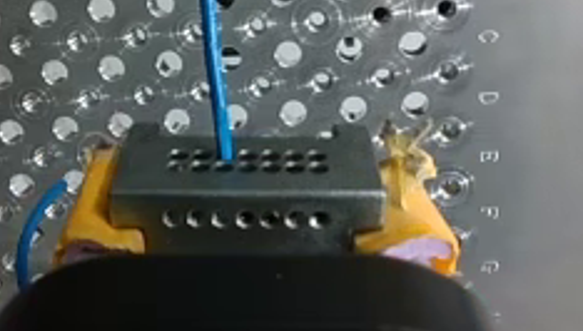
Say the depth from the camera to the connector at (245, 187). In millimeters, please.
Maybe 117 millimeters.

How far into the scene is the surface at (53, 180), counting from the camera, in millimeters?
The surface at (53, 180) sits about 268 millimeters away.

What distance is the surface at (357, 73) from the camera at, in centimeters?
Roughly 24.9 centimeters.

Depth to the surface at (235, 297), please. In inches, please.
Close to 3.4 inches.

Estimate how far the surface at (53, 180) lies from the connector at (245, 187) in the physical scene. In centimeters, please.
Roughly 17.0 centimeters in a straight line.

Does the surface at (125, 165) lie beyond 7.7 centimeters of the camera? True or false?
True

